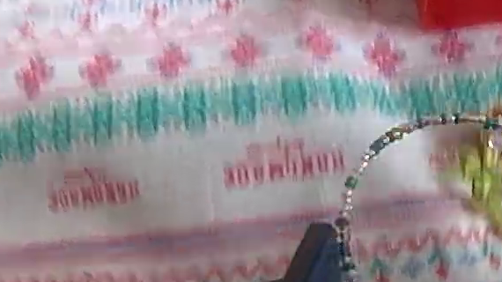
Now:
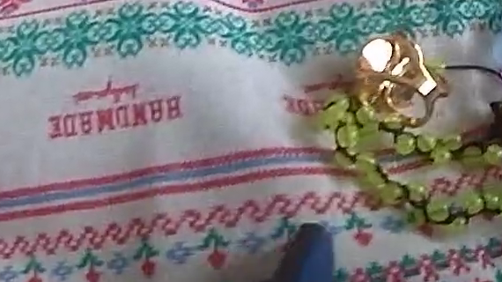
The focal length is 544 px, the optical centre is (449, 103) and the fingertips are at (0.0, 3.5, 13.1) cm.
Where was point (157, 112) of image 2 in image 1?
[323, 164]
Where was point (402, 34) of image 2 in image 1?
out of view
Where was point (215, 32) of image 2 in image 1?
[365, 97]
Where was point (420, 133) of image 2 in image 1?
out of view
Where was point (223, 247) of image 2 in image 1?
[387, 273]
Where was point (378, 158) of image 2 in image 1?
out of view
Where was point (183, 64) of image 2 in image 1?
[342, 124]
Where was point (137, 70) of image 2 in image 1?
[303, 129]
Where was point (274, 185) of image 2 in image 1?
[425, 223]
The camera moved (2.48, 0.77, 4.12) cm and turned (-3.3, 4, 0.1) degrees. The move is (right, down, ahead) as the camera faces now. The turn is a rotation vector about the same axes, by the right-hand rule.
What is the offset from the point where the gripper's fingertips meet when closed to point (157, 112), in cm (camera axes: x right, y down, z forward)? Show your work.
Same point in image 1: (323, 164)
Lens distortion: too large to triangulate
Estimated depth ≈ 13.1 cm
Right of the camera ≈ -7.9 cm
Down from the camera ≈ 0.3 cm
From the fingertips = (right, down, depth) − fingertips = (-7.9, 0.3, 13.1) − (0.0, 3.5, 13.1) = (-7.9, -3.2, 0.0) cm
Between the fingers? no
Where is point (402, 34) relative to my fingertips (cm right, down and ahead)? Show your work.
Same point in image 1: out of view, so can't triangulate
Estimated depth ≈ 16.8 cm
Right of the camera = (x − centre x) × depth ÷ focal length = (402 − 449) × 16.8 ÷ 544 = -1.5 cm
Down from the camera = (y − centre y) × depth ÷ focal length = (34 − 103) × 16.8 ÷ 544 = -2.1 cm
From the fingertips = (right, down, depth) − fingertips = (-1.5, -2.1, 16.8) − (0.0, 3.5, 13.1) = (-1.5, -5.6, 3.7) cm
Between the fingers? no
